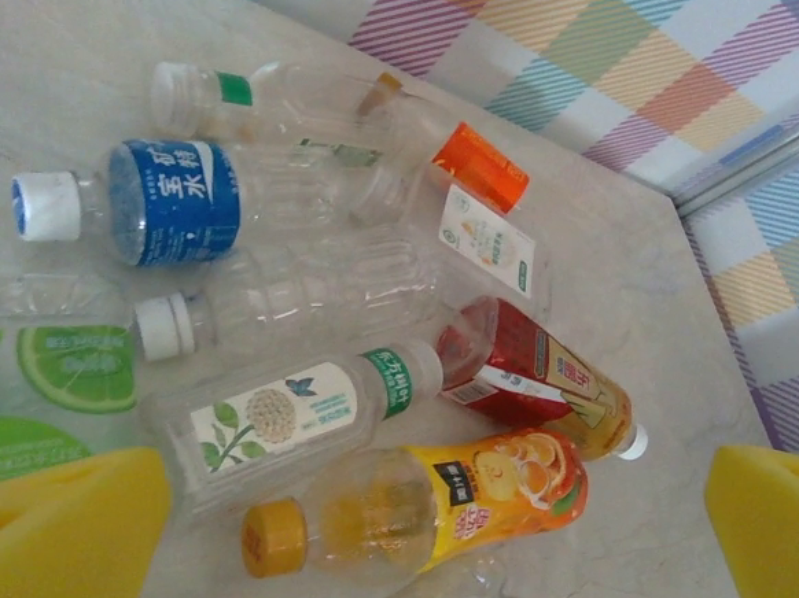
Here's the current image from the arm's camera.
If x increases rightward in the image, is the image x of the orange-label bottle at [439, 495] minus the image x of the blue-label bottle at [172, 202] negative or positive? Answer: positive
If I put my fingers on the right side of the orange-label bottle at [439, 495], from the camera's view, are they between the orange-label bottle at [439, 495] and the blue-label bottle at [172, 202]? Answer: no
